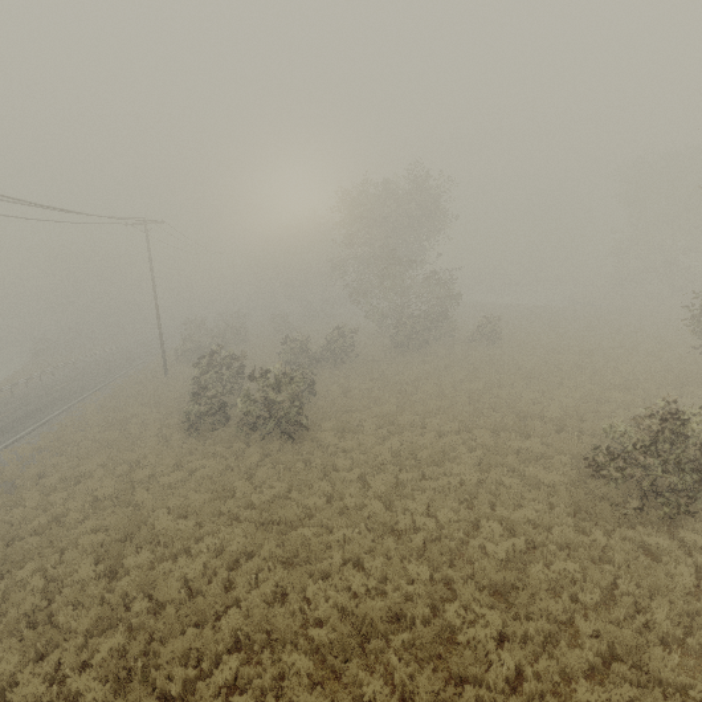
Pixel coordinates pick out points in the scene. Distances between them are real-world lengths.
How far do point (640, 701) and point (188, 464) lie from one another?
47.8 ft

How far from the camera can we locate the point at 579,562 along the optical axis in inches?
383

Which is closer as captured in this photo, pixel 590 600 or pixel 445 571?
pixel 590 600

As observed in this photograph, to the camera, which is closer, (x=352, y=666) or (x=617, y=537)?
(x=352, y=666)

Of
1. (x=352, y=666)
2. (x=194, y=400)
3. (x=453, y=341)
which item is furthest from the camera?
(x=453, y=341)

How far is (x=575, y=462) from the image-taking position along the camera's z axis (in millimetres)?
14104

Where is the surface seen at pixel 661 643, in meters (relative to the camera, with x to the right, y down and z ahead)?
(5.50, 5.17, 8.09)

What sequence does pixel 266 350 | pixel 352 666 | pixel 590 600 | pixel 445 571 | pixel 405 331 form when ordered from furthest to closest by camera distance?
pixel 266 350 > pixel 405 331 > pixel 445 571 > pixel 590 600 > pixel 352 666

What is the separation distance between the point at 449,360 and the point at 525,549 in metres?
18.2

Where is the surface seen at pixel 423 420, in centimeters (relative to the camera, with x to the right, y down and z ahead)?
(304, 294, 1849)

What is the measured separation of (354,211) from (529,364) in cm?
1632

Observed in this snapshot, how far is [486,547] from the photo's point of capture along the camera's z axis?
1016cm

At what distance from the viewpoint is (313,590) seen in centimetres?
950

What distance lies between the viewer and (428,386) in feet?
72.9

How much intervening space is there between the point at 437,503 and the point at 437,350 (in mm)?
19689

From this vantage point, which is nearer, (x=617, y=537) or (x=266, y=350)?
(x=617, y=537)

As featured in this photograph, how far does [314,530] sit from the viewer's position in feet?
37.1

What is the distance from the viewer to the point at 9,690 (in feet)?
25.9

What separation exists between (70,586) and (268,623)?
587cm
